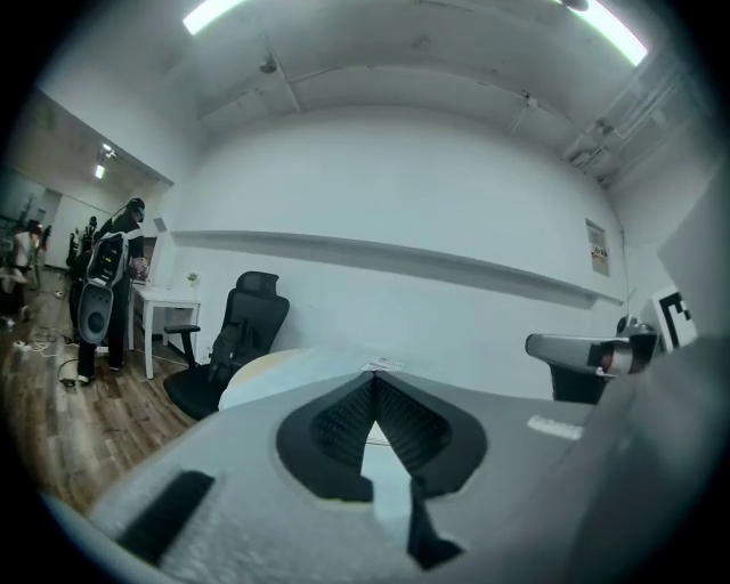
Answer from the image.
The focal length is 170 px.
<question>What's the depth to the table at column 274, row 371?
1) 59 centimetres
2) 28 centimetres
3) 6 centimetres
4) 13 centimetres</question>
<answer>1</answer>
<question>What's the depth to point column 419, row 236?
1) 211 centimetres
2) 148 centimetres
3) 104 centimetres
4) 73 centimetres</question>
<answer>3</answer>
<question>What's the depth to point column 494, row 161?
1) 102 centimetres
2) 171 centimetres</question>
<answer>1</answer>
